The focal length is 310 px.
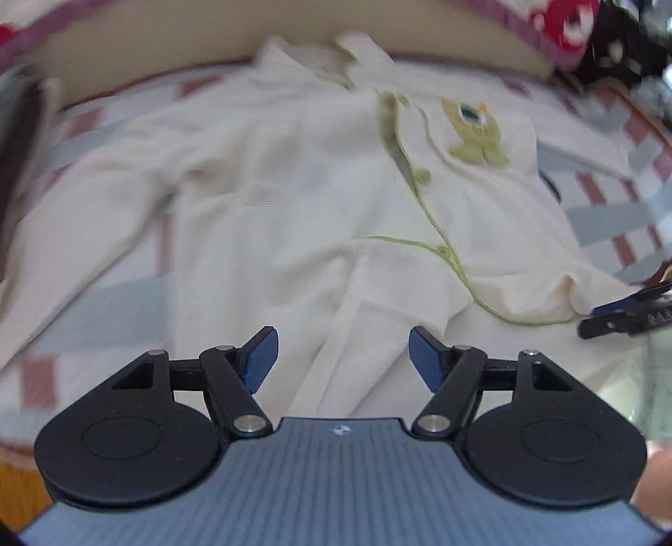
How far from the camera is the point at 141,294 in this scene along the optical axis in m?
0.247

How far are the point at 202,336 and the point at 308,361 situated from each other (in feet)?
0.292

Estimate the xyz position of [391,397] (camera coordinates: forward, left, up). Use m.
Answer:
(0.225, -0.039, -0.112)

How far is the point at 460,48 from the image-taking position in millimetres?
478

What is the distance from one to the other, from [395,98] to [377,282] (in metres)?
0.218

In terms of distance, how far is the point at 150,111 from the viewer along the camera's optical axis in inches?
14.28

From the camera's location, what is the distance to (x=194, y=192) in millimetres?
281

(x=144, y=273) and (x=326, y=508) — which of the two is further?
(x=144, y=273)

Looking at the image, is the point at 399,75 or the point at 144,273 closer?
the point at 144,273

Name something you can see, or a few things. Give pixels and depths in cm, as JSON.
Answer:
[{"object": "checked bedsheet", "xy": [105, 306], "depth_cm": 23.5}, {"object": "cream baby garment", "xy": [293, 201], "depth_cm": 29.3}]

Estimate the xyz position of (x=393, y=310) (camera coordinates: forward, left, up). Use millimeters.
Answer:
(251, -42, -45)

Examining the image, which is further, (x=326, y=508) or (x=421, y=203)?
(x=421, y=203)

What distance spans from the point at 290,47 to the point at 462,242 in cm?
40.2

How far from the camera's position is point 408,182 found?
0.322 meters

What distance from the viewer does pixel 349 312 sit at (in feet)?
0.817

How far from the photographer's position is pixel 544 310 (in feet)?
0.877

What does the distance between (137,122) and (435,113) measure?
40.1 cm

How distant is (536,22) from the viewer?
40.5 centimetres
